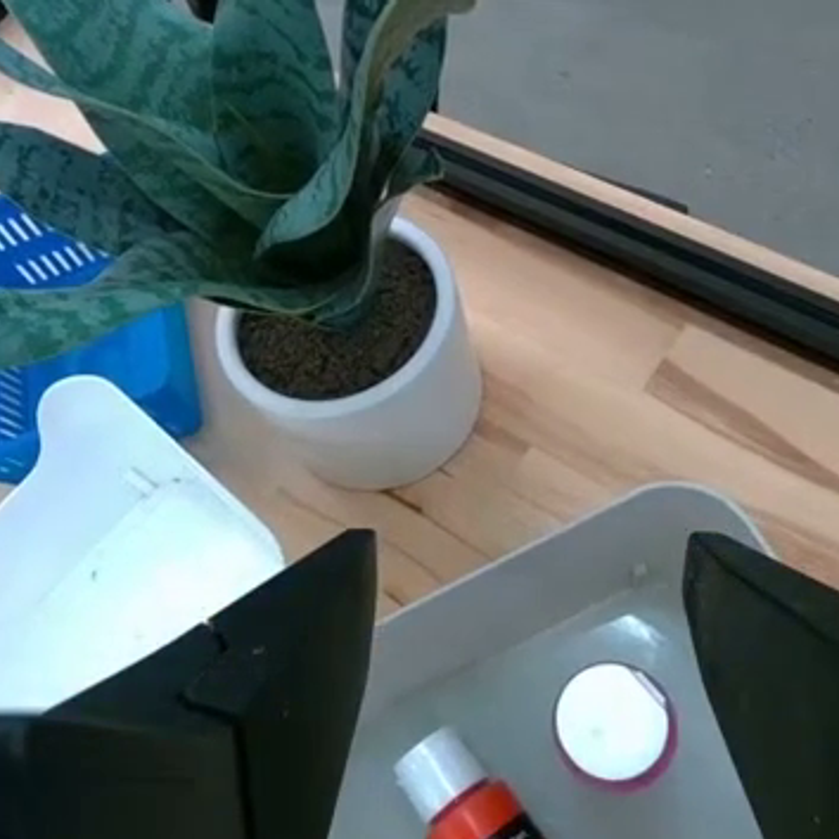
Do you know how wide the white cap at pixel (x=442, y=771) is?
(a) 111 millimeters
(b) 26 millimeters
(c) 54 millimeters
Answer: b
What's the depth of the potted plant at pixel (x=235, y=197) in this frame?
(a) 204 millimeters
(b) 134 millimeters
Answer: a
What's the camera depth reading for the white cap at pixel (x=442, y=771)?
(a) 550 millimeters
(b) 255 millimeters
Answer: b
